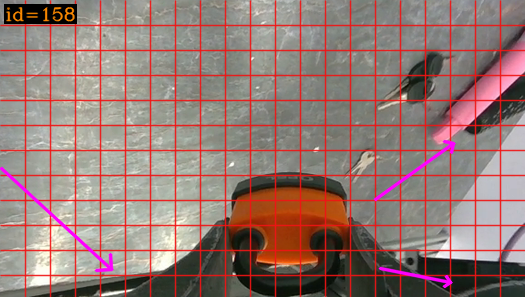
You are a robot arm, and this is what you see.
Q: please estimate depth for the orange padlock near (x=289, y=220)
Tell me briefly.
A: Approximately 5.2 inches.
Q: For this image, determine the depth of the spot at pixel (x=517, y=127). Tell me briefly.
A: It's about 27.9 inches away.
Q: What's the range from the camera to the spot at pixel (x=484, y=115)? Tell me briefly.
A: Its depth is about 19.9 inches.
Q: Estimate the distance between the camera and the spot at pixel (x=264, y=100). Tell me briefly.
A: The depth is 13.1 inches.
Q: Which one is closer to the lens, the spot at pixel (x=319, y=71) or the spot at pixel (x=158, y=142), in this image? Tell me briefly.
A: I'd say the spot at pixel (x=158, y=142).
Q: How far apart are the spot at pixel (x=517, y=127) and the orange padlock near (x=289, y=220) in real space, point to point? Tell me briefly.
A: Just about 29.4 inches.
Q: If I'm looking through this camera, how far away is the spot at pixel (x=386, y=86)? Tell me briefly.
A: Maybe 16.2 inches.
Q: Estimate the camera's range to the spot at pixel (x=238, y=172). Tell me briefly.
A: Close to 14.3 inches.
